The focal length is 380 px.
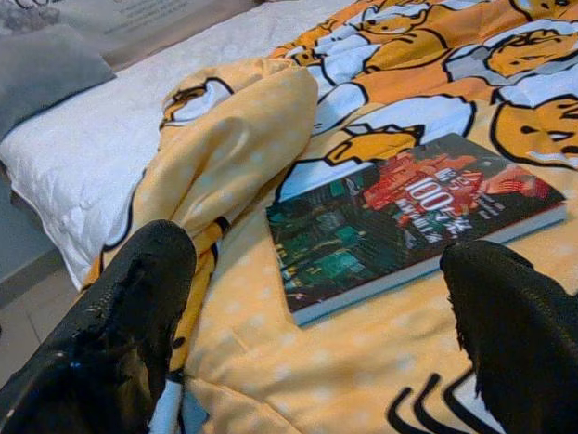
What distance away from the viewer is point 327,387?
227 mm

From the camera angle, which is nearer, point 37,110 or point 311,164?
point 311,164

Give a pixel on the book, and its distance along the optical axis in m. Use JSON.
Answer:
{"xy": [412, 220], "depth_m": 0.282}

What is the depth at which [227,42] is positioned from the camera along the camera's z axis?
3.710 feet

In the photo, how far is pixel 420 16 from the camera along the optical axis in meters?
0.68

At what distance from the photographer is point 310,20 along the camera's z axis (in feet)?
3.37

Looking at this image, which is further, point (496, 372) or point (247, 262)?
point (247, 262)

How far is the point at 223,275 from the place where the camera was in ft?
1.06

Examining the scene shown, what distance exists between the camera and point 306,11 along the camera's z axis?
45.26 inches

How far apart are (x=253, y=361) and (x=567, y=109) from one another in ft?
1.15

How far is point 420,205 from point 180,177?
195mm

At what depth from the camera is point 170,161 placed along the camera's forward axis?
0.31 meters

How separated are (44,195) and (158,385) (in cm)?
79.3

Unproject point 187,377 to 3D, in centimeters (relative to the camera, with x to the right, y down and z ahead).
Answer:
(-7.8, 12.4, 29.2)

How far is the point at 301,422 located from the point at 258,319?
77mm

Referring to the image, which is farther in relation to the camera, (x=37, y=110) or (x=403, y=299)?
(x=37, y=110)

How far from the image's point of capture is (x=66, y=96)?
1.14 meters

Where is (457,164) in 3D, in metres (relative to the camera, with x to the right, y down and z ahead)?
(0.142, -0.043, 0.315)
